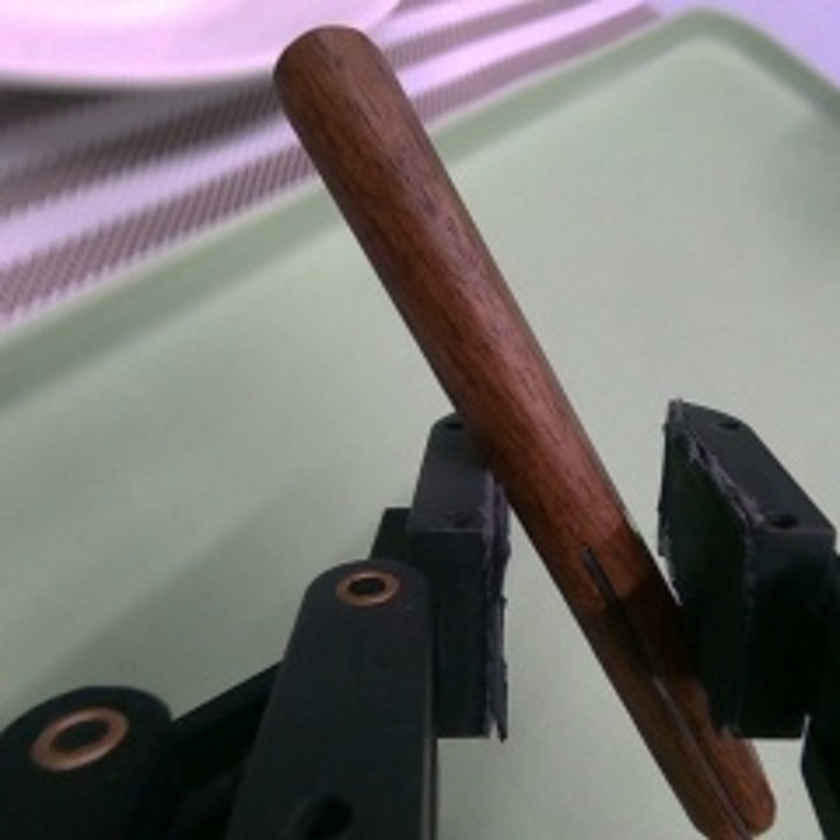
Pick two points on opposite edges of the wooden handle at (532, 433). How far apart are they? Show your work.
Actual span ≈ 1.1 cm
Edges: (488, 458), (573, 410)
Span in pixels = √((573 - 488)² + (458 - 410)²) = 98 px
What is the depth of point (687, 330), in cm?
22.2
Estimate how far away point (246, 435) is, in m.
0.151
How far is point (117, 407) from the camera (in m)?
0.144
